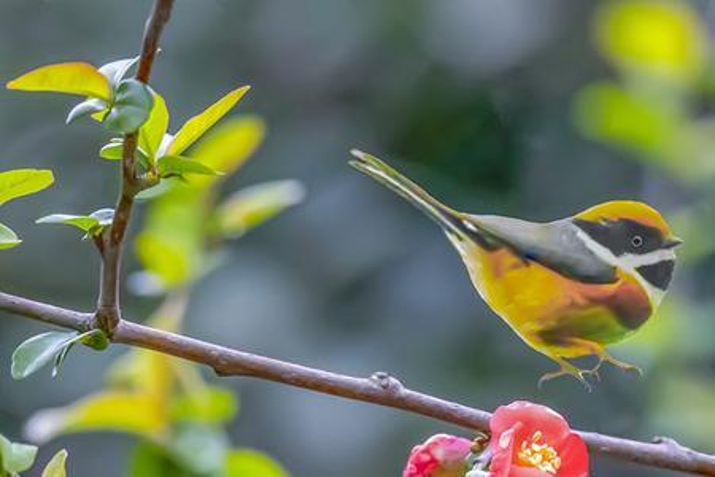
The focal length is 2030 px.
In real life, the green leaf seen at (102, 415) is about 4.9 cm long.
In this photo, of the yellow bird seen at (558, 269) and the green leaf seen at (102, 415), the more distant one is the green leaf.
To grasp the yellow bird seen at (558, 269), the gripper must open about 4.7 cm.
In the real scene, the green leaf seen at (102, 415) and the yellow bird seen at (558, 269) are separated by 25.5 cm, point to point.
